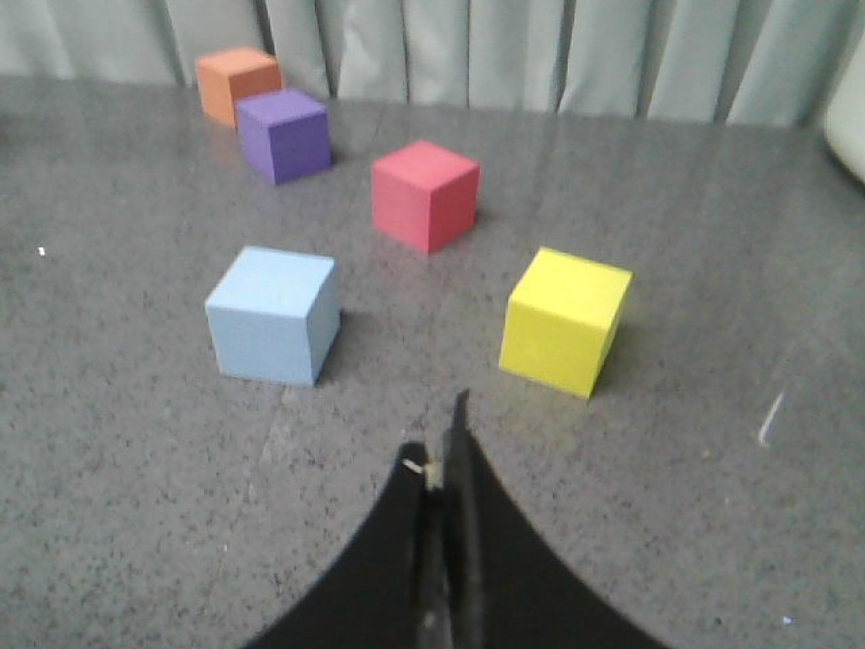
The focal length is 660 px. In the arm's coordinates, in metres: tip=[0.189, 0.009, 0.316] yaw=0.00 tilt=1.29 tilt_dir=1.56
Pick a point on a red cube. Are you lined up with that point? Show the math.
Red cube: pixel (425, 183)
Where the gripper would land if lowered straight down: below the picture
Gap right in the picture ≈ -0.005 m
Gap up in the picture ≈ 0.379 m
Picture right, in the arm's axes = (cos(yaw), sin(yaw)) = (cos(0.00), sin(0.00)) = (1.000, 0.000)
Picture up, in the arm's axes = (-sin(yaw), cos(yaw)) = (0.000, 1.000)
Move = gap right · picture right + gap up · picture up = -0.005 · (1.000, 0.000) + 0.379 · (0.000, 1.000) = (-0.005, 0.379) m
Target = tip + move = (0.189, 0.009) + (-0.005, 0.379) = (0.184, 0.388) m
Distance to move = √((-0.005)² + 0.379²) = 0.379 m
Lined up (within 0.02 m)? 0.379 ≥ 0.02, so no
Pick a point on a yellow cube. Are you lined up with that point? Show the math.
Yellow cube: pixel (565, 303)
Where the gripper would land if lowered straight down: below the picture
Gap right in the picture ≈ 0.077 m
Gap up in the picture ≈ 0.239 m
Picture right, in the arm's axes = (cos(yaw), sin(yaw)) = (cos(0.00), sin(0.00)) = (1.000, 0.000)
Picture up, in the arm's axes = (-sin(yaw), cos(yaw)) = (0.000, 1.000)
Move = gap right · picture right + gap up · picture up = 0.077 · (1.000, 0.000) + 0.239 · (0.000, 1.000) = (0.077, 0.239) m
Target = tip + move = (0.189, 0.009) + (0.077, 0.239) = (0.266, 0.248) m
Distance to move = √(0.077² + 0.239²) = 0.251 m
Lined up (within 0.02 m)? 0.251 ≥ 0.02, so no
